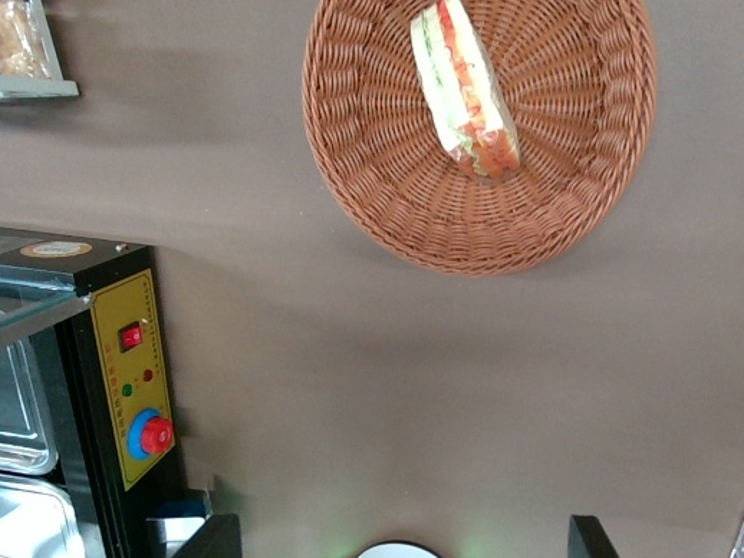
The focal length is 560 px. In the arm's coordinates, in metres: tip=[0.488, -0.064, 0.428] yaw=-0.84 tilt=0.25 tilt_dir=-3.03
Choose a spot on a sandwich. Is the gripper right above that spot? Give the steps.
Sandwich: at (473, 124)
Going straight down, the gripper lands at: (496, 252)
Offset right in the image ≈ -0.014 m
Offset up in the image ≈ 0.112 m
Image right, in the arm's axes = (cos(yaw), sin(yaw)) = (cos(-0.84), sin(-0.84)) = (0.667, -0.745)
Image up, in the arm's axes = (-sin(yaw), cos(yaw)) = (0.745, 0.667)
Move = offset right × image right + offset up × image up = -0.014 × (0.667, -0.745) + 0.112 × (0.745, 0.667) = (0.074, 0.085) m
Target = tip + move = (0.488, -0.064) + (0.074, 0.085) = (0.562, 0.021) m
Length of the move = √(0.074² + 0.085²) = 0.113 m
Lined up (within 0.02 m)? 0.113 ≥ 0.02, so no
